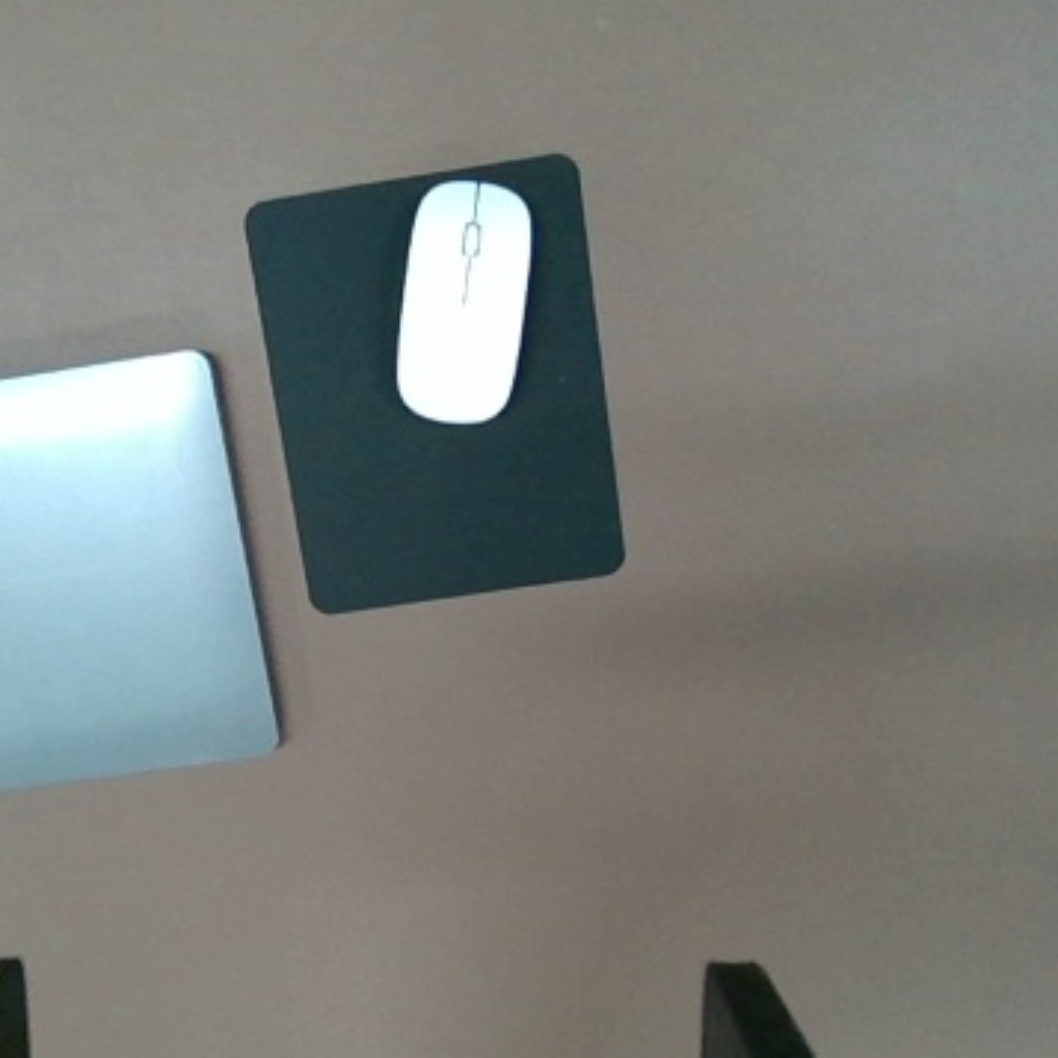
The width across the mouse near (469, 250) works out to 2.2in.
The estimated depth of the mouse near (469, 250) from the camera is 21.3in.
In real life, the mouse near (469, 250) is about 4.5in long.
